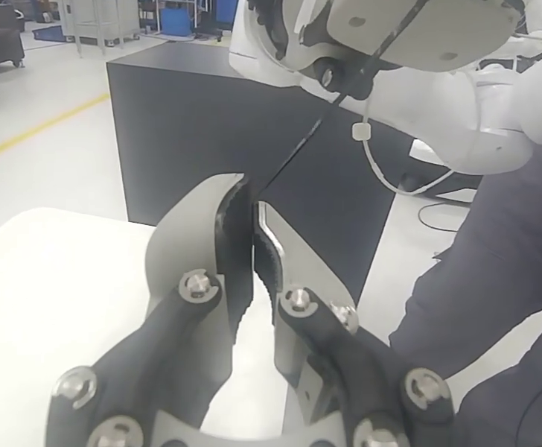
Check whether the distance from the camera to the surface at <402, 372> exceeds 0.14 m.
No.
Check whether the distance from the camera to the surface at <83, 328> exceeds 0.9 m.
No.
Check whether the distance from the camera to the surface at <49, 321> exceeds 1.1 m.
No.
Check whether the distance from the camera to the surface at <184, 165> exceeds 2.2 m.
No.
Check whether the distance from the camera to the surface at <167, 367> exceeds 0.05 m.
Yes.
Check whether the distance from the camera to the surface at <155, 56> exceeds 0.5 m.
Yes.
